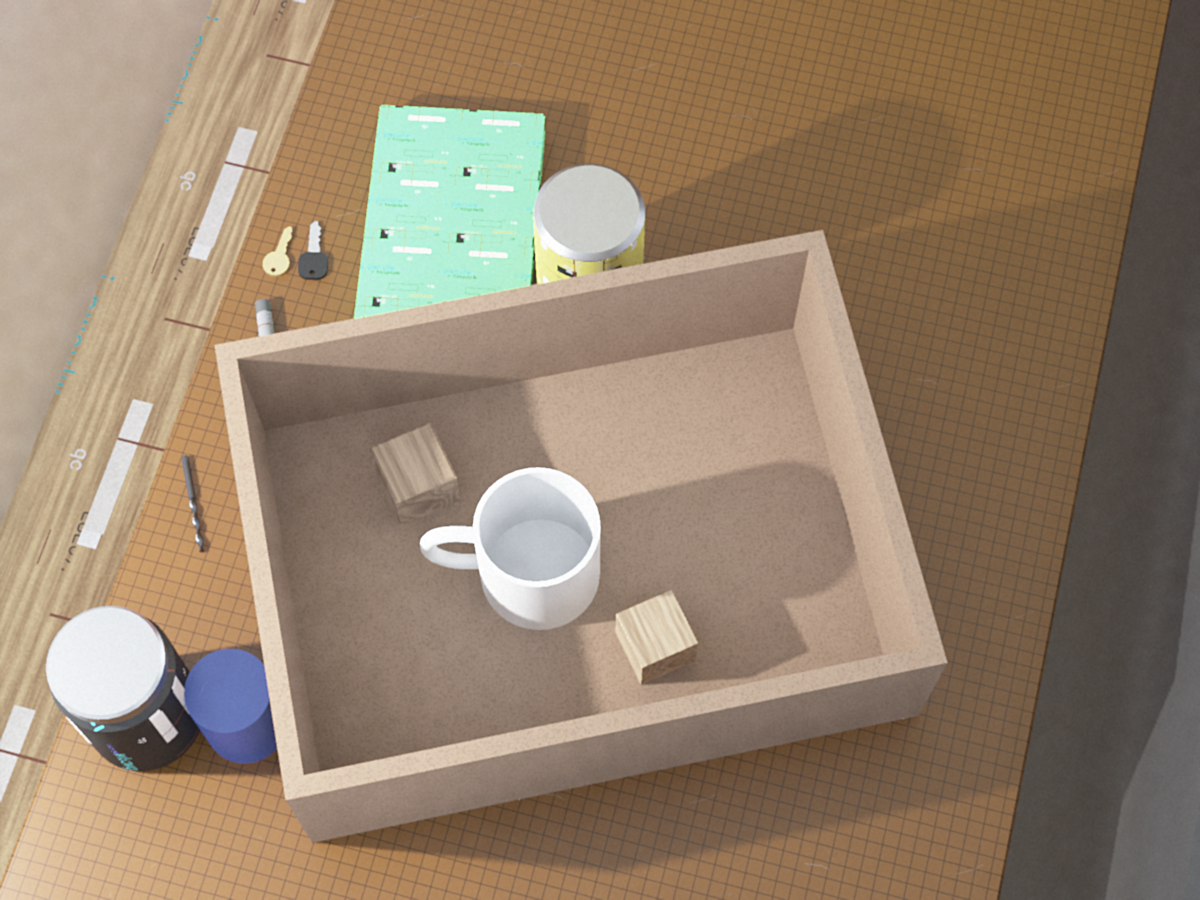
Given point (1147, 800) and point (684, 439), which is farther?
point (684, 439)

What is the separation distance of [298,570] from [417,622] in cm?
8.9

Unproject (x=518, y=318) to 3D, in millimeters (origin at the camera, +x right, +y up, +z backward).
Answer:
(-53, 86, -1343)

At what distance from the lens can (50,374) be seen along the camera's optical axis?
6.889 ft

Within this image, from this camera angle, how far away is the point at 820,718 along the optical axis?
129.5cm

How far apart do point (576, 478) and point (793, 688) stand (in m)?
0.25

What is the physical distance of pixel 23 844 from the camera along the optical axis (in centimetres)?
131.2

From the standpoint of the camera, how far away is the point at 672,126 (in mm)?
1515

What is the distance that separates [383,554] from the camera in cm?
138.4

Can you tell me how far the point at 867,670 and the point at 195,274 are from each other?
115.6cm

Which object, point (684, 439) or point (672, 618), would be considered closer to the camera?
point (672, 618)

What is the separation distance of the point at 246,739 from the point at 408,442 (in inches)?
8.81

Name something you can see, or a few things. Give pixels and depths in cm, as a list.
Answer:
- block (415, 474): 135.9 cm
- book (449, 206): 146.6 cm

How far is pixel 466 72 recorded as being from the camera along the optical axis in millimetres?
1533

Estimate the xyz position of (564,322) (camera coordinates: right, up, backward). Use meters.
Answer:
(-0.023, 0.084, -1.363)

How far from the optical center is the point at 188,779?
1.33m

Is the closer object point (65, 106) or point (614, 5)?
point (614, 5)

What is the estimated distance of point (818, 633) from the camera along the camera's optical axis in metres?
1.36
